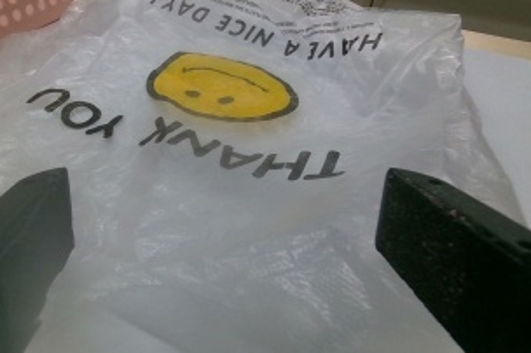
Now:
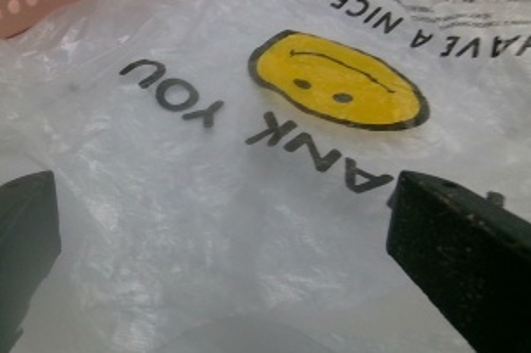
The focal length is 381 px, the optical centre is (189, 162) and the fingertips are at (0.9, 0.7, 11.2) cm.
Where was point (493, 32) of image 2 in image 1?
[341, 35]
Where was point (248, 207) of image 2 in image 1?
[137, 193]
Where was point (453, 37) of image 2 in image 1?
[313, 43]
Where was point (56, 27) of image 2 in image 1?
out of view
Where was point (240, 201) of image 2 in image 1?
[130, 191]
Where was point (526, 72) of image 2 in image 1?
[367, 63]
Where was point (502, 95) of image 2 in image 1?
[352, 83]
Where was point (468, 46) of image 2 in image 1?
[326, 49]
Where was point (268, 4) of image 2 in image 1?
[162, 33]
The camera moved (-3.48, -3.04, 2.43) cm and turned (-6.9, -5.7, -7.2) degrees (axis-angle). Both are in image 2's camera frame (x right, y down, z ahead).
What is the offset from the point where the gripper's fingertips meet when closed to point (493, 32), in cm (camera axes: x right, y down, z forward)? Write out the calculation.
Same point in image 1: (341, 35)
Lens distortion: small
Corrected for the turn = (341, 35) rotated by (6.9, 5.7, 7.2) degrees = (415, -1)
Parallax in x = 415 - 493 = -78 px
Pixels from centre = 415 - 189 = 226 px
Depth = (focal length · move right - pixels from centre · move ahead) / parallax = (381 · (-3.48) - 226 · 2.43) / (-78) = (-1325.88 - 549.18) / (-78) = -1875.06 / (-78) = 24.0 cm
Right of the camera ≈ 19.3 cm
Down from the camera ≈ -8.3 cm
Offset = (right, down, depth) - fingertips = (19.3, -8.3, 24.0) - (0.9, 0.7, 11.2) = (18.4, -9.0, 12.8) cm
Is that point where the fingertips would close? no
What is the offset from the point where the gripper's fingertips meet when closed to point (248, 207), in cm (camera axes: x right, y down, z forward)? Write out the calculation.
Same point in image 1: (137, 193)
Lens distortion: small
Corrected for the turn = (137, 193) rotated by (6.9, 5.7, 7.2) degrees = (175, 143)
Parallax in x = 175 - 248 = -73 px
Pixels from centre = 175 - 189 = -14 px
Depth = (focal length · move right - pixels from centre · move ahead) / parallax = (381 · (-3.48) - (-14) · 2.43) / (-73) = (-1325.88 - (-34.02)) / (-73) = -1291.86 / (-73) = 17.7 cm
Right of the camera = (x - centre x) · depth / focal length = (248 - 189) · 17.7 / 381 = 2.7 cm
Down from the camera = (y - centre y) · depth / focal length = (207 - 162) · 17.7 / 381 = 2.1 cm
Offset = (right, down, depth) - fingertips = (2.7, 2.1, 17.7) - (0.9, 0.7, 11.2) = (1.8, 1.4, 6.5) cm
Is that point where the fingertips would close? no
